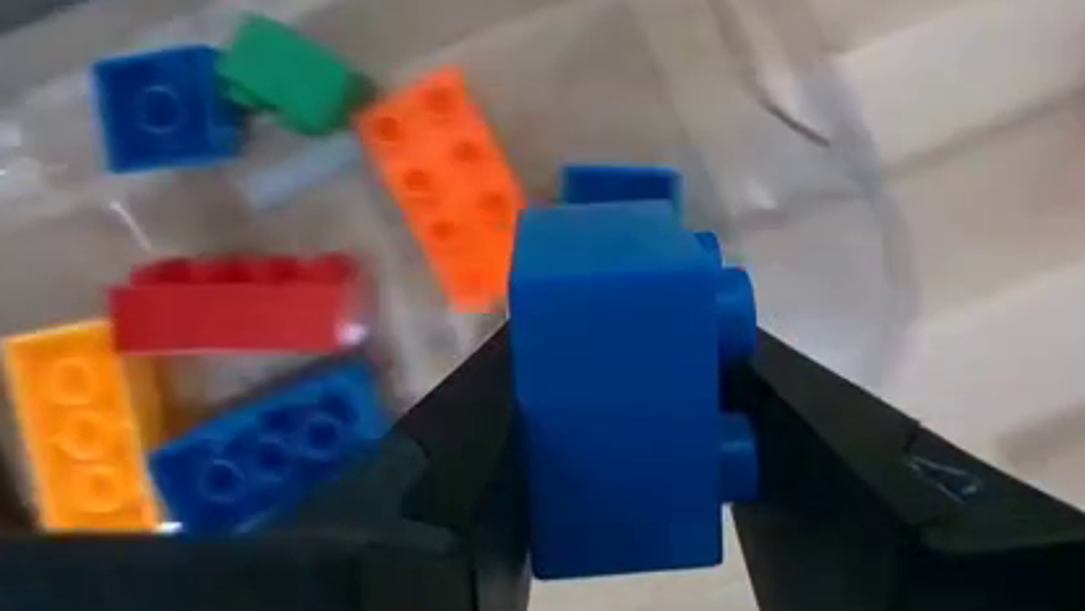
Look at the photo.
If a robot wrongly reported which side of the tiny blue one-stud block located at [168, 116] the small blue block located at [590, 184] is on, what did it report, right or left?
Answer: left
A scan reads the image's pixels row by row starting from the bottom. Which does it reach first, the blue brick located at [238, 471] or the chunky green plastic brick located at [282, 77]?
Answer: the blue brick
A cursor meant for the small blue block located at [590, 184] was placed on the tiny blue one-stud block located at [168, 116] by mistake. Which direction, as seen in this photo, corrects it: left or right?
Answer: right
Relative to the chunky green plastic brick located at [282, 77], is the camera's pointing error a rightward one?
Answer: yes
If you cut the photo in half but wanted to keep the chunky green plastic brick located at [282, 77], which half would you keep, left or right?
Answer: left
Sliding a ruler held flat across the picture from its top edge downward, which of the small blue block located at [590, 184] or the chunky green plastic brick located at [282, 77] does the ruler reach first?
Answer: the chunky green plastic brick
